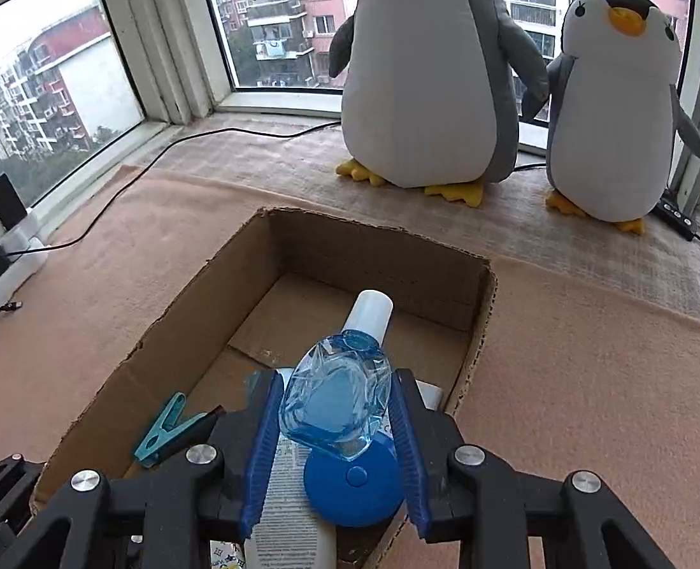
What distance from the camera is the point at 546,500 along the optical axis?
0.07 meters

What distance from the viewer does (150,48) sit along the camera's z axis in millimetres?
472

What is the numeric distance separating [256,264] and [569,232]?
0.885 feet

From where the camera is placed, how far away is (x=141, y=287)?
330 mm

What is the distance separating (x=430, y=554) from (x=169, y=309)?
205 millimetres

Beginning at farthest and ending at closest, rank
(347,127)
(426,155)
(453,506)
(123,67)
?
(123,67)
(347,127)
(426,155)
(453,506)

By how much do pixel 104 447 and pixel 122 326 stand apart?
136mm

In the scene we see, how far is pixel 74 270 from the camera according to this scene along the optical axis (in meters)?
0.36

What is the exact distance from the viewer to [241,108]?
1.836 feet

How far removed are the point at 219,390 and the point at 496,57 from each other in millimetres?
338

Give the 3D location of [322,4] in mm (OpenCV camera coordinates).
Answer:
(-32, -366, 419)

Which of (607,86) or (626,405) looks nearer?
(626,405)

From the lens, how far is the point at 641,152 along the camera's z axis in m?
0.25

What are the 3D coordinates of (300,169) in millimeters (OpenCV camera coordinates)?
(-56, -130, 430)

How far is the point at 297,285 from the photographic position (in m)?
0.30

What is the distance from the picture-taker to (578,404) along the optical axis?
21.1 cm

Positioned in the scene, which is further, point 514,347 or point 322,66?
point 322,66

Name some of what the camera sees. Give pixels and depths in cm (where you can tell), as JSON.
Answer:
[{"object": "lotion bottle", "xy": [295, 531], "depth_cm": 15.8}, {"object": "blue round case", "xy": [355, 490], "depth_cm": 16.4}, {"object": "cardboard box", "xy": [475, 329]}, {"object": "small blue bottle", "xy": [337, 397], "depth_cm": 10.9}]
